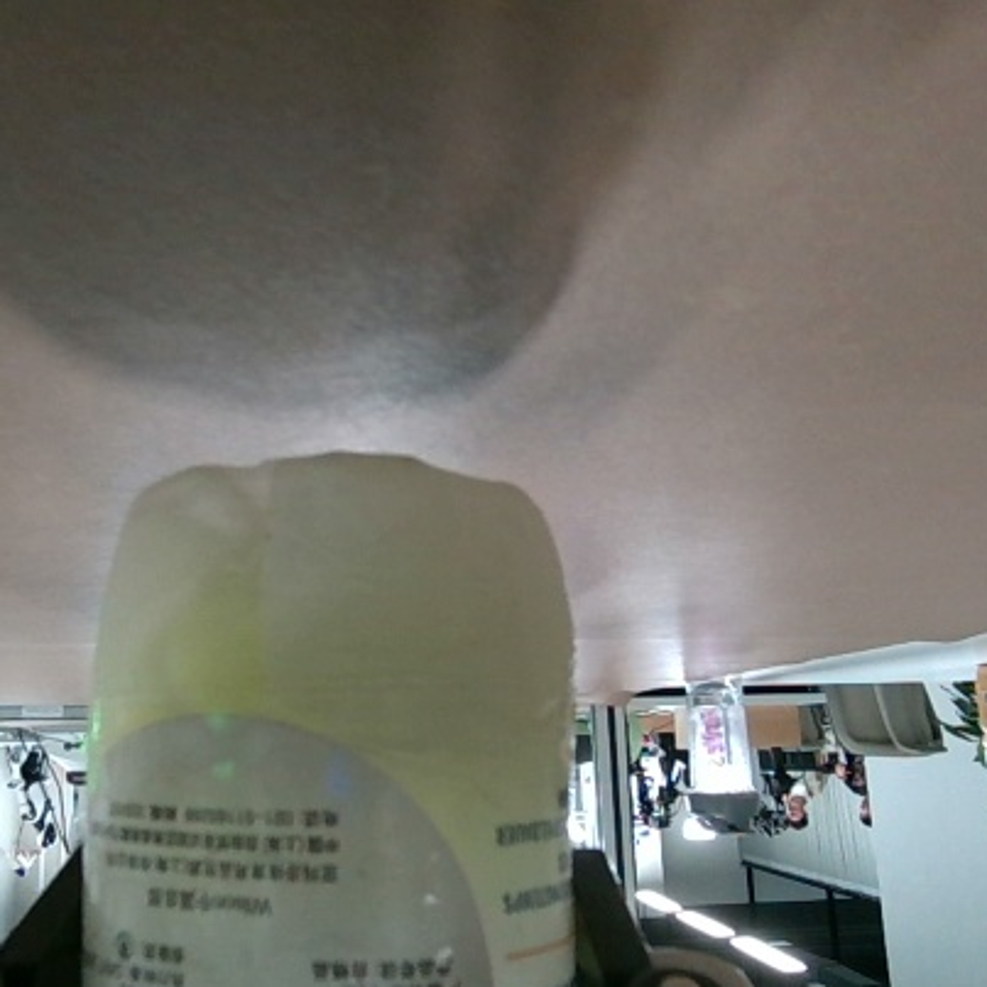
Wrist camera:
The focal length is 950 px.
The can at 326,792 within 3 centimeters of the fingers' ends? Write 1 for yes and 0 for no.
0
